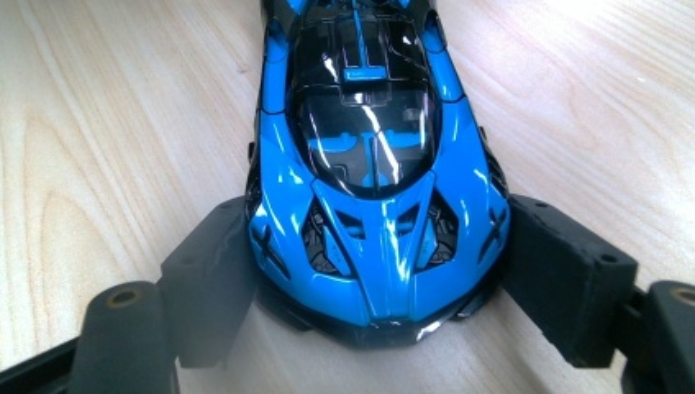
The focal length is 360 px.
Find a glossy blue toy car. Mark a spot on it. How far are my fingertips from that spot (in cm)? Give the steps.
Where the fingertips would meet: at (375, 217), depth ≈ 11.2 cm
Glossy blue toy car: at (377, 209), depth ≈ 8.8 cm
Ahead = object depth − fingertip depth = 8.8 − 11.2 = -2.4 cm
Right of the fingertips ≈ -0.1 cm
Down from the fingertips ≈ -0.3 cm
Total distance = √(ahead² + right² + down²) = √((-2.4)² + (-0.1)² + (-0.3)²) = 2.4 cm
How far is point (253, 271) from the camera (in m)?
0.08
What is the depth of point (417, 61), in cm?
10.1
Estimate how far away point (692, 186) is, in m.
0.12
